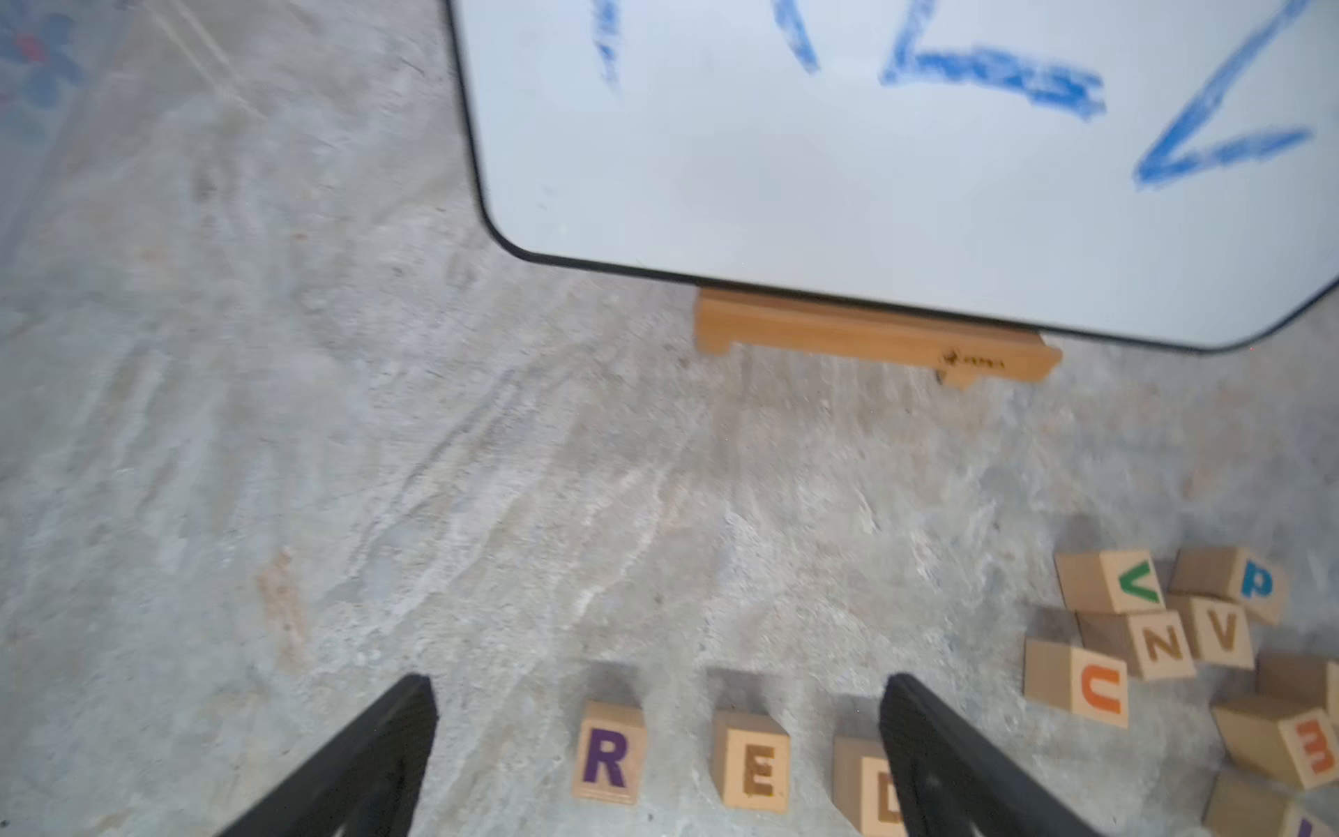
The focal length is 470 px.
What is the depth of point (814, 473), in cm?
27.9
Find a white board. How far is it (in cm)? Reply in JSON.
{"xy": [1053, 164], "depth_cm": 19.6}
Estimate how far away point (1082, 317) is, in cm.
25.0
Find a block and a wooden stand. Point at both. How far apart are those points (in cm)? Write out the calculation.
Block: pixel (1076, 681), depth ≈ 23.2 cm
Wooden stand: pixel (964, 350), depth ≈ 24.5 cm
Offset across the image ≈ 16.3 cm
Depth offset = 24.5 - 23.2 = 1.3 cm
Total distance = √(offset across the image² + depth offset²) = √(16.3² + 1.3²) = 16.4 cm
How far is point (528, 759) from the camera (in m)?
0.231
